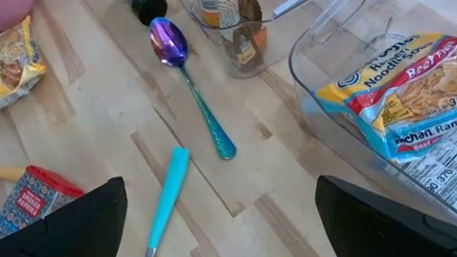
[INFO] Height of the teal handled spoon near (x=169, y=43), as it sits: 3.3 cm
